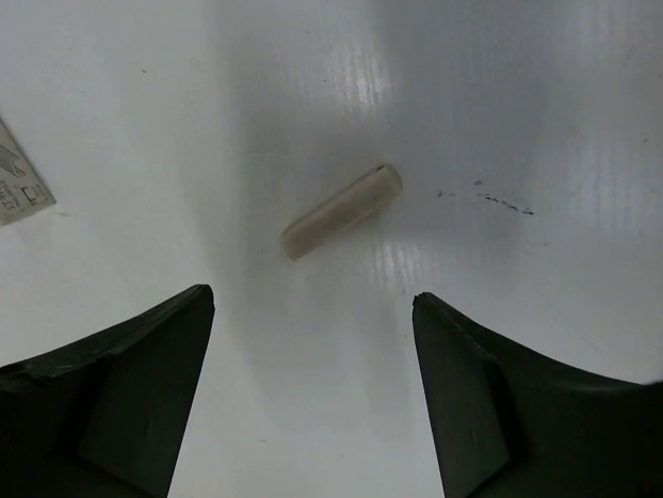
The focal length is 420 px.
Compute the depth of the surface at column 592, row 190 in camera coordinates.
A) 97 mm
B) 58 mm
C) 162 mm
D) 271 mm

C

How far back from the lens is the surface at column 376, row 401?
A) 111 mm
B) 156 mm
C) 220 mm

C

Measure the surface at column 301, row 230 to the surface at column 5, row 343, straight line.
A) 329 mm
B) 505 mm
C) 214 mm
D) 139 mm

C

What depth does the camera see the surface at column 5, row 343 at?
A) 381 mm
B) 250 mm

B

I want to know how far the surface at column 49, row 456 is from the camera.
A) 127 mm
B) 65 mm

B

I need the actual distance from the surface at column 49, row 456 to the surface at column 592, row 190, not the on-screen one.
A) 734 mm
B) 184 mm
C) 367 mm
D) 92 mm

B

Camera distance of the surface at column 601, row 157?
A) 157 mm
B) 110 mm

A

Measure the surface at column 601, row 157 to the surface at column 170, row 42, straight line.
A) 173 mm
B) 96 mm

A

